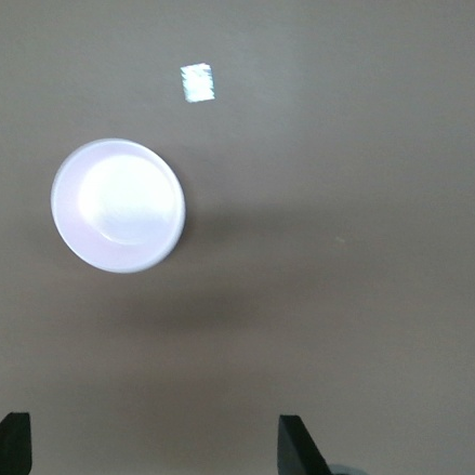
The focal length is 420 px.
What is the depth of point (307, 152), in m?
0.397
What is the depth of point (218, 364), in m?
0.461
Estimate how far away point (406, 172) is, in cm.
39.8
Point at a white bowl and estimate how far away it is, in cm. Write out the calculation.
Pixel: (118, 199)
Edge pixels: (69, 156), (167, 254)
Apparent size = √((167 − 69)² + (254 − 156)²) = 139 px
True size ≈ 13.0 cm
Depth = focal length × true size ÷ apparent size = 420 × 13.0 ÷ 139 = 39.3 cm
